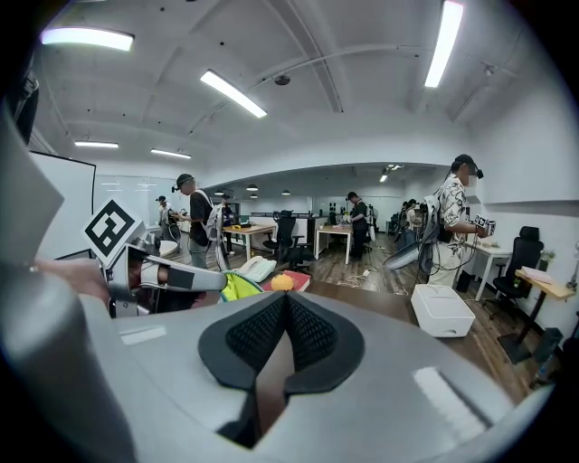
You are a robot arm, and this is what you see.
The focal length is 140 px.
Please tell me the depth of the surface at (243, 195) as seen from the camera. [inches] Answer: The camera is 239.9 in from the surface at (243, 195).
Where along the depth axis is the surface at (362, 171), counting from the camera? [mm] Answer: Approximately 4873 mm.
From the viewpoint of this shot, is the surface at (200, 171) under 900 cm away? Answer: yep
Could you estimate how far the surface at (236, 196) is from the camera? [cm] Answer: Roughly 603.4 cm from the viewpoint.
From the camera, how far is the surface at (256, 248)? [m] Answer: The camera is 3.491 m from the surface at (256, 248).
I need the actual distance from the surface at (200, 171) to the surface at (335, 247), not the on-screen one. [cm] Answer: My estimate is 568.0 cm.
